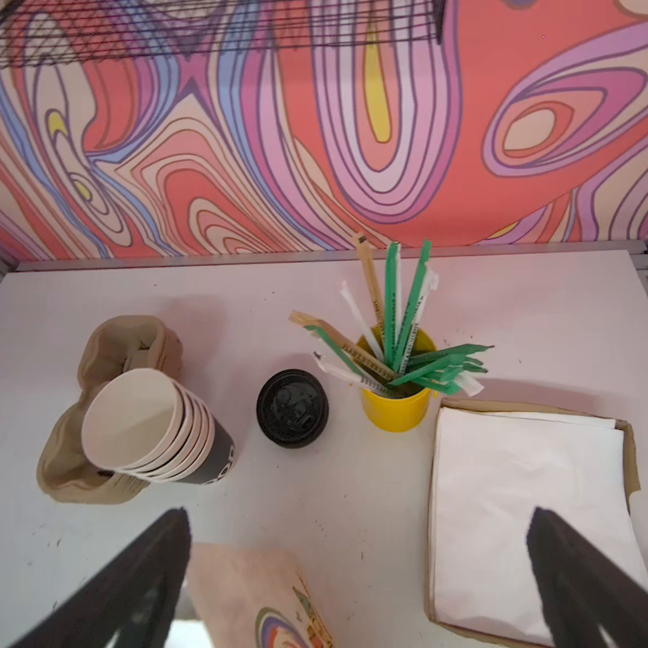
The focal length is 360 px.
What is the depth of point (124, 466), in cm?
32.2
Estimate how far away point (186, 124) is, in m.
0.50
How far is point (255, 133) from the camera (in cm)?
50.3
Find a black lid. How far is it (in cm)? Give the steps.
Pixel: (292, 408)
Edges: (274, 374), (309, 444)
Size in pixels = sqrt((309 - 274)**2 + (444 - 374)**2) = 78 px
Physical size ~ 9.7 cm
Depth = focal length * physical size / size in pixels = 360 * 9.7 / 78 = 44.8 cm
